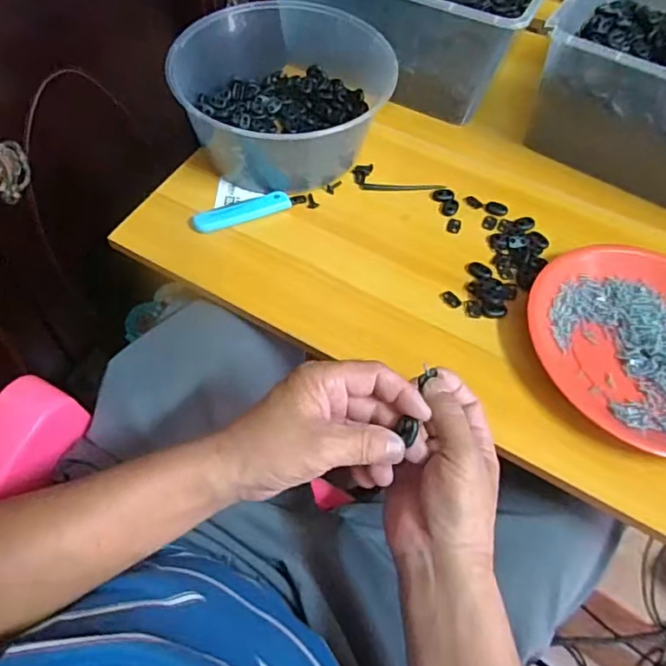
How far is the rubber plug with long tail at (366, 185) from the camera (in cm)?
58.8
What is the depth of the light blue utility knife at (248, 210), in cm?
55.8
